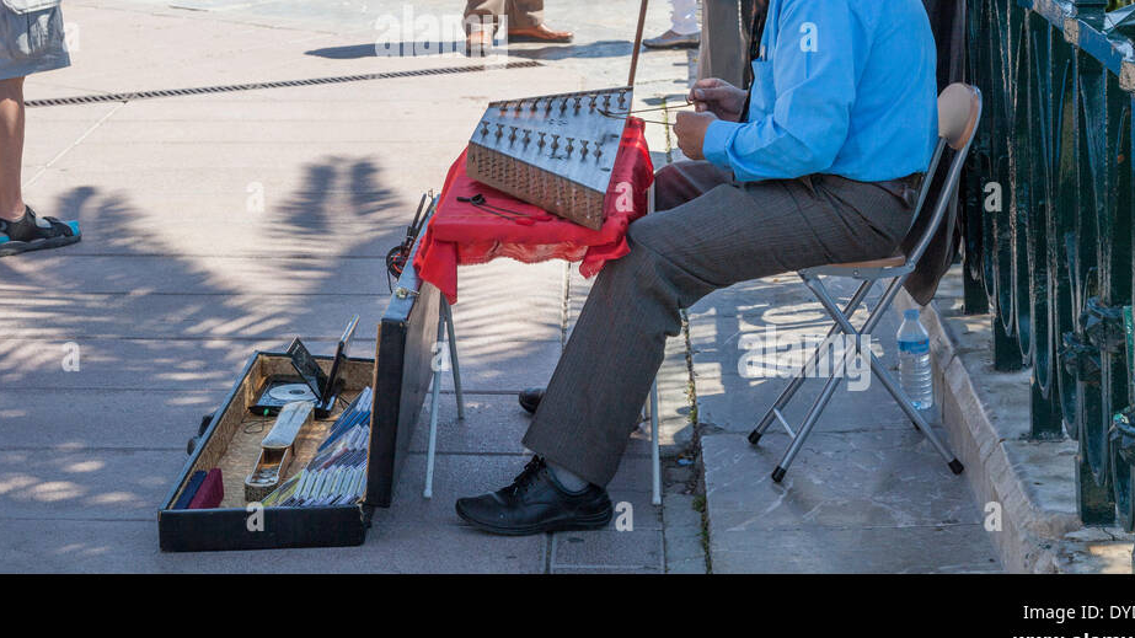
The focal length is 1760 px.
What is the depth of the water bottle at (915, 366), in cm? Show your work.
Opposite edges: (910, 307), (919, 411)
True size ≈ 24.8 cm
Apparent size = √((919 − 910)² + (411 − 307)²) = 104 px
Depth = focal length × true size ÷ apparent size = 1760 × 24.8 ÷ 104 = 419.7 cm
